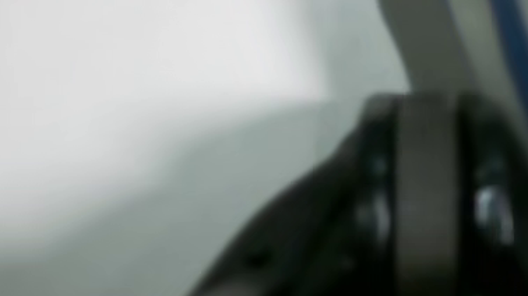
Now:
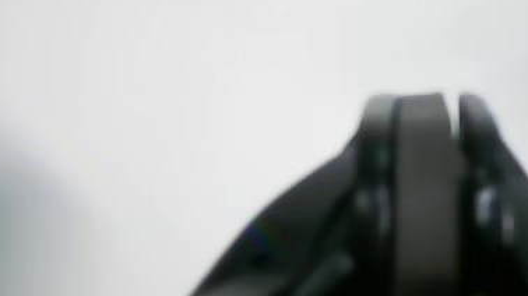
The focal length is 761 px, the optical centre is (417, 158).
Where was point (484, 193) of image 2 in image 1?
on the gripper
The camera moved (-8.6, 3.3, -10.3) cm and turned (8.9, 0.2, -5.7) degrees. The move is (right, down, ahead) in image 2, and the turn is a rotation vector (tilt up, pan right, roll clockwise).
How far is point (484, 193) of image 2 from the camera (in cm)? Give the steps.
In image 1: it moves with the camera, so can't triangulate
Depth by eye ≈ 9.6 cm
